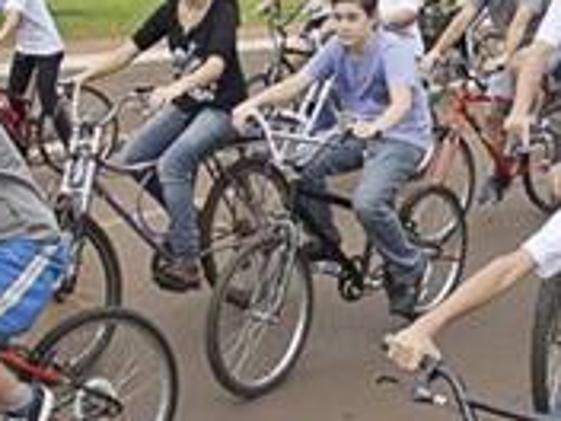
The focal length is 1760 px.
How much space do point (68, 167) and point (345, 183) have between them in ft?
15.7

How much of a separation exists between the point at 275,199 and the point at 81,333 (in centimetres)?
228

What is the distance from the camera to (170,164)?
829 cm

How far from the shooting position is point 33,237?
6.15 m

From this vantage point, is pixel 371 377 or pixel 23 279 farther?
pixel 371 377

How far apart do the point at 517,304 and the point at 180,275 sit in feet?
6.97

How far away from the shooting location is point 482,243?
36.8ft

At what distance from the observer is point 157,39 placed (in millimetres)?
8723

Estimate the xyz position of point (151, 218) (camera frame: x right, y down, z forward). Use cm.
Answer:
(-64, 4, 884)

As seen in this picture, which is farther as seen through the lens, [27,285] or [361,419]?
[361,419]

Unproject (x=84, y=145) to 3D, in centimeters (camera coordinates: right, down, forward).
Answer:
(-92, -30, 831)

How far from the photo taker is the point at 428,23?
21.7 m

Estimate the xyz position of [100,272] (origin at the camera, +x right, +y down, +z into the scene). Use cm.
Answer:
(-90, 31, 880)

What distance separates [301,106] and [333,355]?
163 centimetres

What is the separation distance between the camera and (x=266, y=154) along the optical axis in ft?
28.0

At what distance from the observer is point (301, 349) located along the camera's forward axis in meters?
8.14

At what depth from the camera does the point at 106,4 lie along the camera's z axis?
125 feet

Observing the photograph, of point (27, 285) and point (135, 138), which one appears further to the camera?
point (135, 138)

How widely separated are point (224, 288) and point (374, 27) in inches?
63.7

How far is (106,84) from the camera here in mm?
19992

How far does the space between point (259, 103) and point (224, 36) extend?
397 mm
